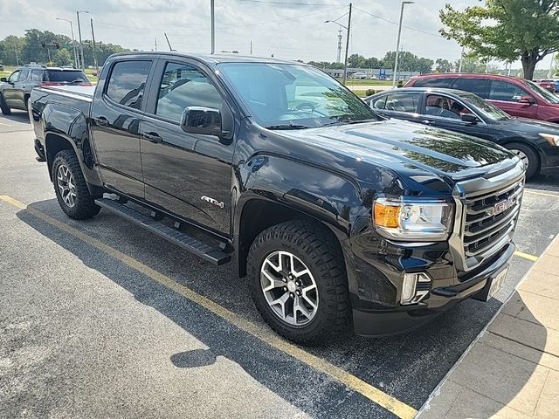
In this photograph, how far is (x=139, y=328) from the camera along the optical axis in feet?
10.9

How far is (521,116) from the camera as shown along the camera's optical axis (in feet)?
32.9

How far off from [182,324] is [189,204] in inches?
39.2

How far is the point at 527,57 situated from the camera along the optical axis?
792 inches

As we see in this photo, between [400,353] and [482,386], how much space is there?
1.85 feet

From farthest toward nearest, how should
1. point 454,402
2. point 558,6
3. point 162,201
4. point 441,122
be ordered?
point 558,6 > point 441,122 > point 162,201 > point 454,402

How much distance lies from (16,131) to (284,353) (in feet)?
43.5

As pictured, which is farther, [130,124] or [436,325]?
[130,124]

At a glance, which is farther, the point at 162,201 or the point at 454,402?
the point at 162,201

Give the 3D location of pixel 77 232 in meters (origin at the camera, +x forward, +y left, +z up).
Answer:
(5.22, 2.31, -0.26)

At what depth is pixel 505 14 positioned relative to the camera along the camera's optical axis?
62.8 feet

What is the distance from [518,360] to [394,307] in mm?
1052

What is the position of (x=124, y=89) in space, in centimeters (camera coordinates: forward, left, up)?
(459, 156, 121)

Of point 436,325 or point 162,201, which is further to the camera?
point 162,201

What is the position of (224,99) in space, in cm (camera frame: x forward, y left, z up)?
(351, 43, 85)

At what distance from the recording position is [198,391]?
268 cm

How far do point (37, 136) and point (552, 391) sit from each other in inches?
245

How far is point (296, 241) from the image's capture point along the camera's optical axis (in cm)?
292

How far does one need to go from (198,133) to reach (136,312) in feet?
4.85

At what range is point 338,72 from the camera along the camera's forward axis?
216ft

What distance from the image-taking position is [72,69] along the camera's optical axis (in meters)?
15.4

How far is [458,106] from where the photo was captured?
8297mm

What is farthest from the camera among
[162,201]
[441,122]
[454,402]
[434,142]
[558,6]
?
[558,6]
